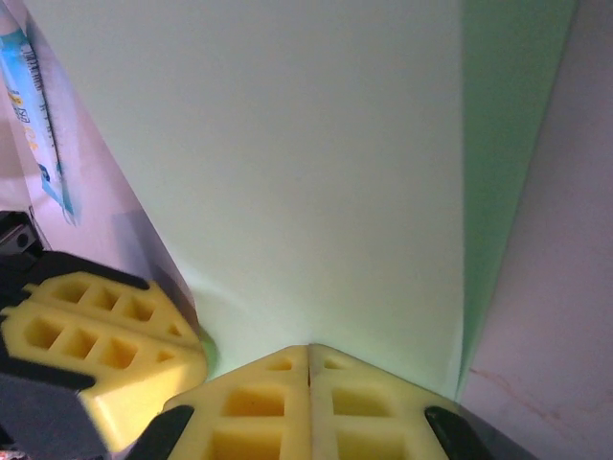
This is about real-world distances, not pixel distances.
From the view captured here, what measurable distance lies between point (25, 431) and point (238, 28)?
0.448 feet

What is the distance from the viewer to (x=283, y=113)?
0.07m

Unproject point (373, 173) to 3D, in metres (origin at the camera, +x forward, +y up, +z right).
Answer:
(0.062, 0.009, 0.011)

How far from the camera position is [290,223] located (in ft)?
0.27

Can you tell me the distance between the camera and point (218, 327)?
0.443 feet

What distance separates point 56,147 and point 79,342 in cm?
22.9

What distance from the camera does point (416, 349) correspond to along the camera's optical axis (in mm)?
68

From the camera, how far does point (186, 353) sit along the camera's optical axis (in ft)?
0.44

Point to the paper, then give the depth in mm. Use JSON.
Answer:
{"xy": [288, 163], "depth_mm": 76}

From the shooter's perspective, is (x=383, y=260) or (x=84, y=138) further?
(x=84, y=138)

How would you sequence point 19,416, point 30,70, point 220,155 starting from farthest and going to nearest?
1. point 30,70
2. point 19,416
3. point 220,155

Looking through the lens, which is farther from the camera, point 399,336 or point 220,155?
point 220,155

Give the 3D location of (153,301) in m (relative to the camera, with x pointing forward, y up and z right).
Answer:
(0.146, -0.028, -0.059)

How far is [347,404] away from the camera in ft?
0.24

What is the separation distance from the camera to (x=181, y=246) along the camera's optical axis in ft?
0.43

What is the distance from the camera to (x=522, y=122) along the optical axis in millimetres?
45

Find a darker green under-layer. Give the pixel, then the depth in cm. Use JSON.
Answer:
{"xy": [503, 144], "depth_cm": 4.7}

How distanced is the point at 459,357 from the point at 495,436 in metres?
0.01
